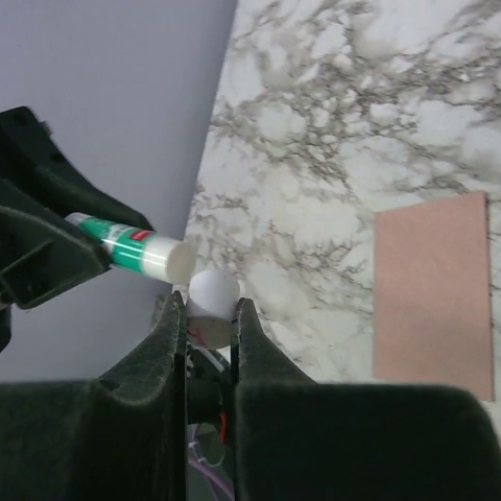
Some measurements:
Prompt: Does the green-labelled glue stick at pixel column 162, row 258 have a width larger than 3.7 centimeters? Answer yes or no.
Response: no

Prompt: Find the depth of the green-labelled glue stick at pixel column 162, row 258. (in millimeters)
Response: 157 millimeters

